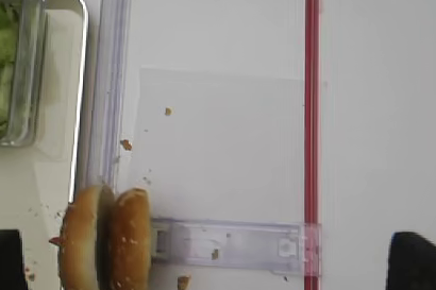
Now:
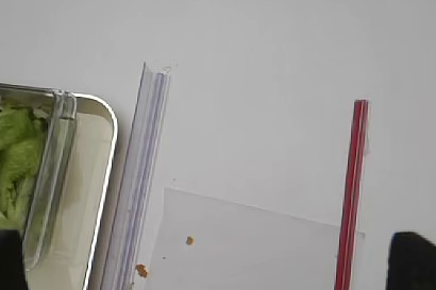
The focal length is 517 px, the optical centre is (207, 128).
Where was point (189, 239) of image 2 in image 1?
[167, 110]
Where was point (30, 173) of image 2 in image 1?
[9, 60]
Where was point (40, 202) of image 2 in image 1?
[22, 86]
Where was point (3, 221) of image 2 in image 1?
out of view
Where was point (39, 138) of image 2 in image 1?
[13, 28]
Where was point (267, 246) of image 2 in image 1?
[240, 106]
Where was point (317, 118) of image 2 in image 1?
out of view
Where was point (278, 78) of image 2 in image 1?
out of view
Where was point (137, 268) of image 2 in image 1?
[122, 143]
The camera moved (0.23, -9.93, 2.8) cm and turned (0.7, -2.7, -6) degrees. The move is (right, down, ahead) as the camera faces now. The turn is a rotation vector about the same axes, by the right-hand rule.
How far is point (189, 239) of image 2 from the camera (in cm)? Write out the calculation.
Same point in image 1: (167, 110)
Lens distortion: small
With the camera's turn undone = (167, 110) rotated by (-0.7, 2.7, 6) degrees = (193, 114)
Parallax in y = 114 − 239 = -125 px
Pixels from centre = 114 − 128 = -14 px
Depth = (focal length × move down − pixels from centre × move ahead) ÷ parallax = (517 × (-9.93) − (-14) × 2.8) ÷ (-125) = (-5133.81 − (-39.2)) ÷ (-125) = -5094.61 ÷ (-125) = 40.8 cm
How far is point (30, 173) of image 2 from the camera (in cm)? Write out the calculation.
Same point in image 1: (9, 60)
Lens distortion: small
With the camera's turn undone = (9, 60) rotated by (-0.7, 2.7, 6) degrees = (44, 49)
Parallax in y = 49 − 173 = -124 px
Pixels from centre = 49 − 128 = -79 px
Depth = (focal length × move down − pixels from centre × move ahead) ÷ parallax = (517 × (-9.93) − (-79) × 2.8) ÷ (-124) = (-5133.81 − (-221.2)) ÷ (-124) = -4912.61 ÷ (-124) = 39.6 cm
